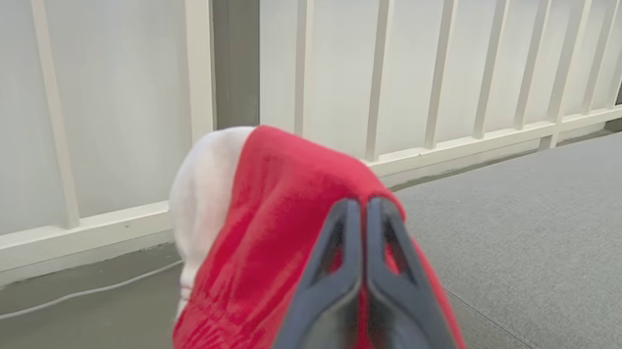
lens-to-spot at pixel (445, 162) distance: 130 centimetres
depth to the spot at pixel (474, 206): 65 centimetres
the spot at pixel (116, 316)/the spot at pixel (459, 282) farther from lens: the spot at pixel (116, 316)
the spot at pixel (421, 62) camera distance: 130 centimetres
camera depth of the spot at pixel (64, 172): 70 centimetres
